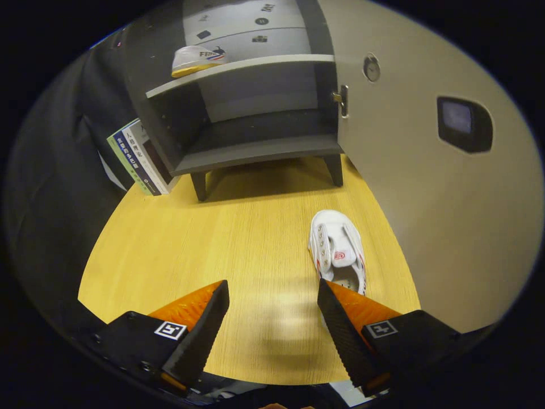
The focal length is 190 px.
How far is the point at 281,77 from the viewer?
0.392 m

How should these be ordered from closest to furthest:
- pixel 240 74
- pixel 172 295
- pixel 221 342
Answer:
1. pixel 221 342
2. pixel 172 295
3. pixel 240 74

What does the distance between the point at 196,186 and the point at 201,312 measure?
37.5 centimetres

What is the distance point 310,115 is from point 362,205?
29.5 centimetres

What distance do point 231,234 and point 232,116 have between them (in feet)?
1.296

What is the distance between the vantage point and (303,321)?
0.219m

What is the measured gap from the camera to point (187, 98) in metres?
0.355

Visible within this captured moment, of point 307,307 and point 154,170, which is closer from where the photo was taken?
point 307,307

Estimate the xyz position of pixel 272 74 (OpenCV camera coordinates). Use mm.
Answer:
(-3, -405, 385)

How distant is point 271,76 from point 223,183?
1.212 ft

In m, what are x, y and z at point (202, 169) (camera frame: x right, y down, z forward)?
(-0.136, -0.079, 0.341)

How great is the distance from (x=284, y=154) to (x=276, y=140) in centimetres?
5.5

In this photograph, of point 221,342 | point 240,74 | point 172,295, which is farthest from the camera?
point 240,74

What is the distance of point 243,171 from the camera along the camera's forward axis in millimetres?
520

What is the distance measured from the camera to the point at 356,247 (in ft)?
0.722

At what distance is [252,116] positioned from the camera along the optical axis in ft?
1.577

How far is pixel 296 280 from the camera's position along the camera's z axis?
273mm

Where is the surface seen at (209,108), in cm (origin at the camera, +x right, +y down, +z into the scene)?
(-18.8, -32.9, 46.5)

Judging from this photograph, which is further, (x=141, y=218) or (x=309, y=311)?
(x=141, y=218)

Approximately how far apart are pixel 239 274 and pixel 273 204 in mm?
187

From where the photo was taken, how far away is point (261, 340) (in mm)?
206

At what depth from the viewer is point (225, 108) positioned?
0.468m
